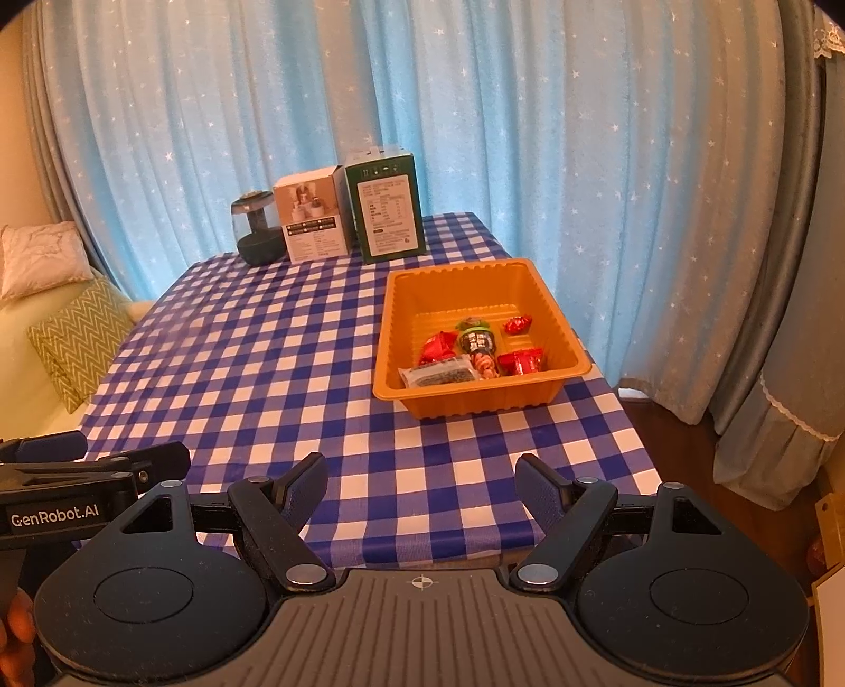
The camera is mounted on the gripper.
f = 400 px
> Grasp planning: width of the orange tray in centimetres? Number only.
21.9
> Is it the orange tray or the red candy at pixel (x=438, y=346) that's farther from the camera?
orange tray
